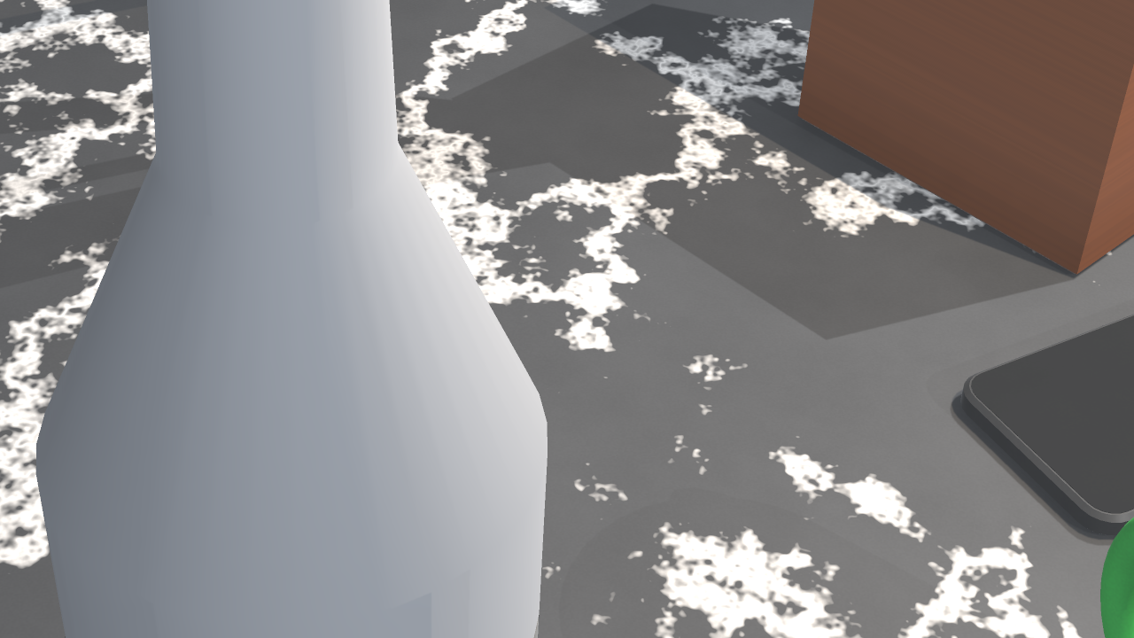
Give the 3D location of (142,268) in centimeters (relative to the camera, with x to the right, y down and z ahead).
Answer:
(-5.6, -0.7, 25.7)

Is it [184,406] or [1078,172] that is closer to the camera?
[184,406]

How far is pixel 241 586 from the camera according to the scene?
0.261 meters

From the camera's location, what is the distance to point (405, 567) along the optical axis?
0.266 m

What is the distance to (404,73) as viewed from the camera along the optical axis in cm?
71.0

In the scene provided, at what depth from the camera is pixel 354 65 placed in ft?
0.784

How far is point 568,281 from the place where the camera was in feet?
2.038

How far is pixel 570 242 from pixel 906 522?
155 millimetres

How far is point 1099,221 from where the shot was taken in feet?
2.047

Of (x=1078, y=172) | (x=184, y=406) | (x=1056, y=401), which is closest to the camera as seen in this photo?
(x=184, y=406)

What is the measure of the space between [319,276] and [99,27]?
0.507 metres

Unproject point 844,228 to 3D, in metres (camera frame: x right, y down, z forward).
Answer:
(0.093, -0.030, 0.650)

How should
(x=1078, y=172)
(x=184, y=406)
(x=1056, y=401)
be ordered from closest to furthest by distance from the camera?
(x=184, y=406), (x=1056, y=401), (x=1078, y=172)

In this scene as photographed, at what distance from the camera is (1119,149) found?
60.6cm

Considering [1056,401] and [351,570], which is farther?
[1056,401]

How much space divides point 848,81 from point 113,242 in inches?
9.99

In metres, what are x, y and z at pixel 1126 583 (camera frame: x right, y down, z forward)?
(0.134, 0.063, 0.466)

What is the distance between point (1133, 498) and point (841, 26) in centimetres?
20.2

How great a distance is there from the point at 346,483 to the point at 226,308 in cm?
2.9

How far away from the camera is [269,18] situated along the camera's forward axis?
0.229 metres

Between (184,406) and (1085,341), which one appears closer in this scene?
(184,406)

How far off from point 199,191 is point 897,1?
1.414 ft

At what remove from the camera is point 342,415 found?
0.841 ft
